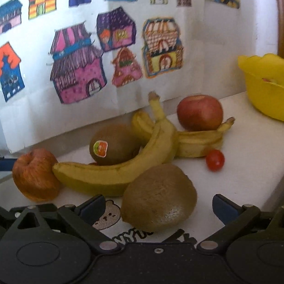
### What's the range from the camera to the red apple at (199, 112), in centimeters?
23 centimeters.

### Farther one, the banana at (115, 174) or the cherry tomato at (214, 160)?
The cherry tomato.

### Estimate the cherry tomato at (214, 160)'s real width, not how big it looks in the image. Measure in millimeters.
24 millimeters.

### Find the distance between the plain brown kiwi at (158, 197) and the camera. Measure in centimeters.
13 centimeters.

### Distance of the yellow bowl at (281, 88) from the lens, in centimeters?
22 centimeters.

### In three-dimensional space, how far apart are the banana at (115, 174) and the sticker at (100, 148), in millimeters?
42 millimeters.

